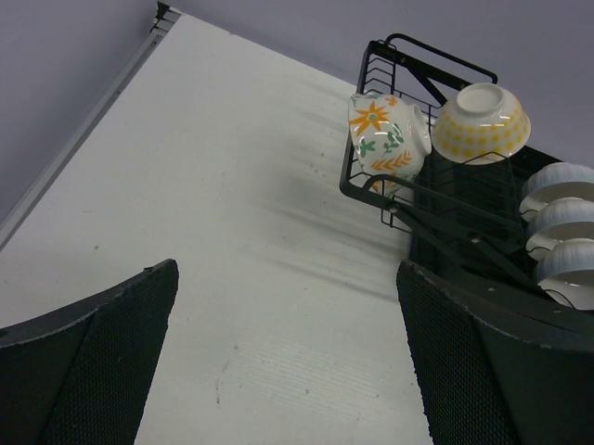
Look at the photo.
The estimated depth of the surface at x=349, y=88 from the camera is 67.3 centimeters.
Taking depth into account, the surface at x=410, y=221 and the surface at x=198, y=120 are 34.5 centimeters apart.
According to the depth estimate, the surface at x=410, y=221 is 36.3 centimeters from the camera.
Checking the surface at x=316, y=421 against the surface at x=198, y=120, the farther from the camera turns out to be the surface at x=198, y=120.
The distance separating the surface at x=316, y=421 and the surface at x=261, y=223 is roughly 24.3 centimeters.
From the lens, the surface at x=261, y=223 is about 48.0 centimeters away.
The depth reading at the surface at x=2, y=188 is 40.1 centimeters.
